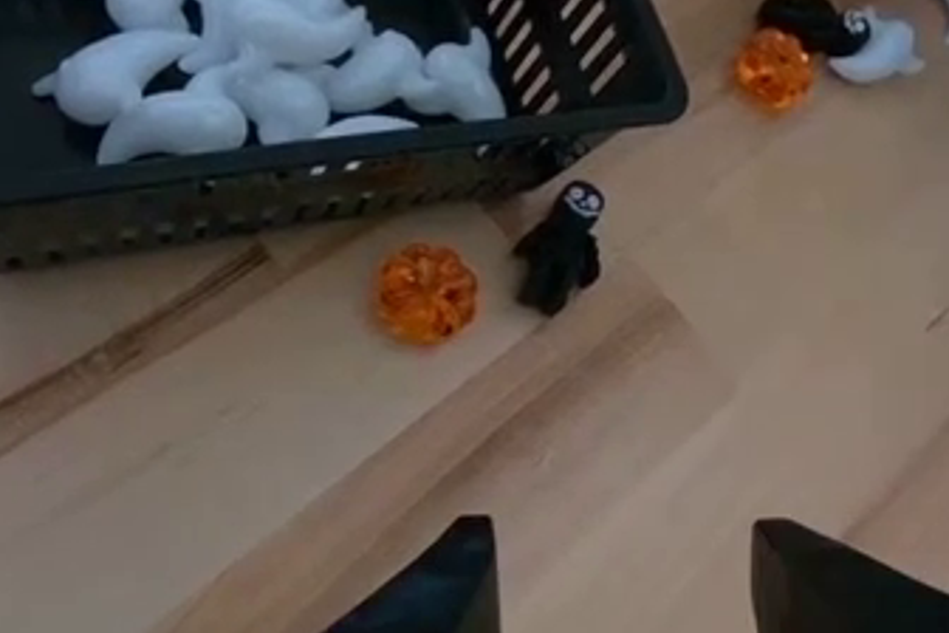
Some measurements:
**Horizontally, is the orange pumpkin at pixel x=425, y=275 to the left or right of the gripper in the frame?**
Left.

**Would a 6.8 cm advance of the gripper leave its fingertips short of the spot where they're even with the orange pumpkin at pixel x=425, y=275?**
Yes.

